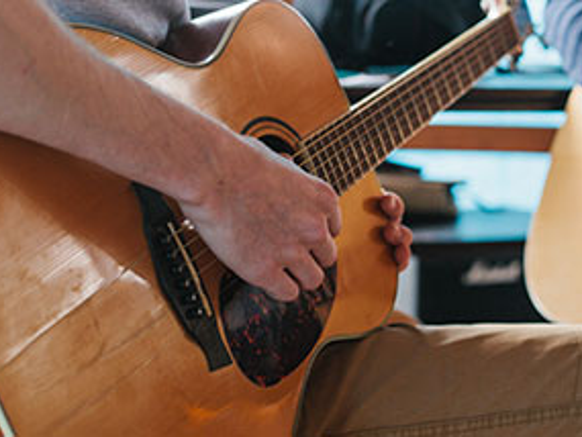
For a two-finger grasp, how wide is the guitar neck near 405,105? Use inches. Leave out the unit.
Answer:
2.3
Who's farther from the camera here, the guitar neck near 405,105 or the guitar bridge near 180,276?
Answer:
guitar neck
Work out how long the guitar bridge near 180,276 is. Use inches. Leave out the unit.
Answer:
6.1
